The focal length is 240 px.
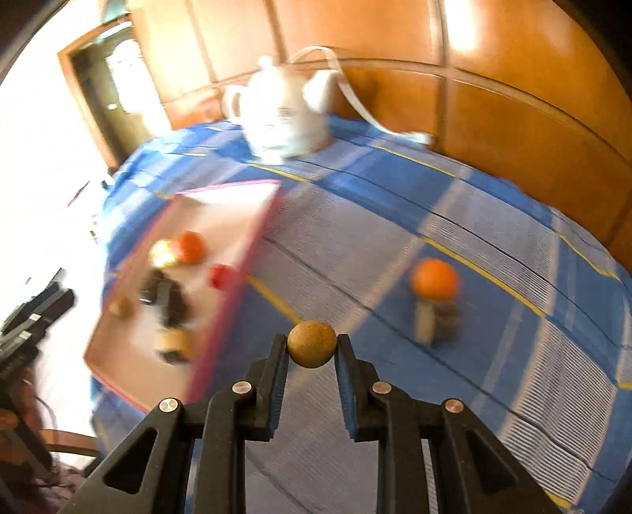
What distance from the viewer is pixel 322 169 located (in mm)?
349

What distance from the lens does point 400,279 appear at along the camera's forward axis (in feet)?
0.725

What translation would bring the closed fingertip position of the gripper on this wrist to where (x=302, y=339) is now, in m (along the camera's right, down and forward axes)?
(-0.005, -0.008, -0.023)

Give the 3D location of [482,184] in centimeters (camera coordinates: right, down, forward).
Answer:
(26.1, -14.0, 28.3)

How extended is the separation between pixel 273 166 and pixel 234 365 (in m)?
0.333

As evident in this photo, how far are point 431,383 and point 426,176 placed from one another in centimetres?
28.4

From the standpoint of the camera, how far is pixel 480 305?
0.188m

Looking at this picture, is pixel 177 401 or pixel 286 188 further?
pixel 286 188

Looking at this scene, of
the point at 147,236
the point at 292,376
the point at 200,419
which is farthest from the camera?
the point at 147,236

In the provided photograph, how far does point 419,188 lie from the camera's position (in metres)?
0.293

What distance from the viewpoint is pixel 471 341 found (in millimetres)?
172

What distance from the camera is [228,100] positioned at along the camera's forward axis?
37.2cm

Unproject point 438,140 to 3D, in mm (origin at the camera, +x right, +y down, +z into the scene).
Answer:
(234, -250, 349)

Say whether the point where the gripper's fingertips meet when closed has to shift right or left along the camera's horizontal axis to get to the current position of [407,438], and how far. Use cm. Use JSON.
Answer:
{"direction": "right", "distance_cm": 2.6}

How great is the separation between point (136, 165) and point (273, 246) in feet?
2.720

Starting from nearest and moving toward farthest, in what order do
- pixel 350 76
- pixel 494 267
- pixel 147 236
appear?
pixel 494 267 < pixel 147 236 < pixel 350 76

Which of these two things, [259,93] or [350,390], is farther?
[259,93]

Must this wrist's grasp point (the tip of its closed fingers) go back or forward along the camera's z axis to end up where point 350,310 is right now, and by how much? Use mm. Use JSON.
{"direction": "forward", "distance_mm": 81}

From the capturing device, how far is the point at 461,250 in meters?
0.227

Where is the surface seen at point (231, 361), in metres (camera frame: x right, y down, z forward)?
(-0.069, 0.074, 0.195)

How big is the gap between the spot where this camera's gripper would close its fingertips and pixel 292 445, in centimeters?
9.1

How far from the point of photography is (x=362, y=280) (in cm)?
22.7

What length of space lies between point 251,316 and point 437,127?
1.416ft

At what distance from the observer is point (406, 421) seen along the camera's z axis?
59 mm

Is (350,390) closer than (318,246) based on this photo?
Yes

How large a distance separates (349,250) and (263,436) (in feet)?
0.685

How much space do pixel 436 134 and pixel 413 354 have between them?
0.390 m
